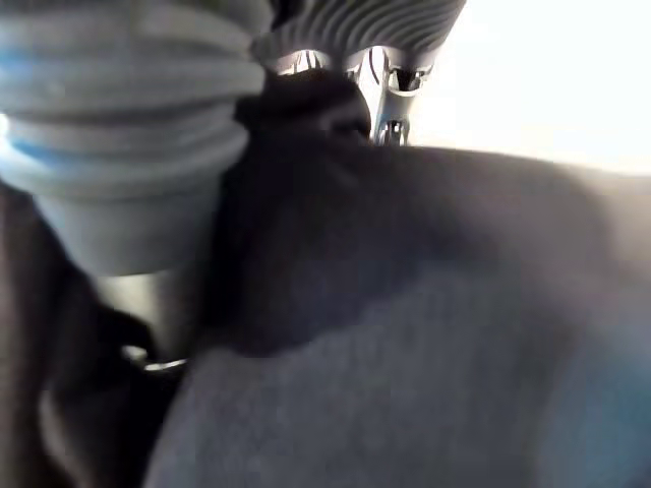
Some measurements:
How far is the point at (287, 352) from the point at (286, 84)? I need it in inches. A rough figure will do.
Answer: About 3 in.
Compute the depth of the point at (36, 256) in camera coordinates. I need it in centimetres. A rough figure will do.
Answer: Looks like 6 cm.
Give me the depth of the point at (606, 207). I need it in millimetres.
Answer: About 81 mm.
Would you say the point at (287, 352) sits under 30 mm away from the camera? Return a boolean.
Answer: false
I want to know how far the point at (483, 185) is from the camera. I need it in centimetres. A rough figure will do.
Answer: Looks like 8 cm.
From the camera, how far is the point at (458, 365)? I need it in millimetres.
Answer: Roughly 61 mm from the viewpoint.
